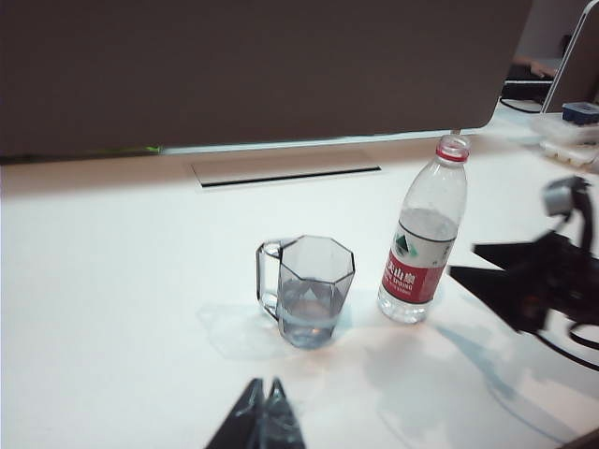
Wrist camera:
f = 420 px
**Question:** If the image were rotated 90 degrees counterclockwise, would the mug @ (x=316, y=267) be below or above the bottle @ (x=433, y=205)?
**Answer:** Below.

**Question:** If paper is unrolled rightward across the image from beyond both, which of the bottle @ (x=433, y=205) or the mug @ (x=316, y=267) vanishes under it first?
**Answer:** The mug.

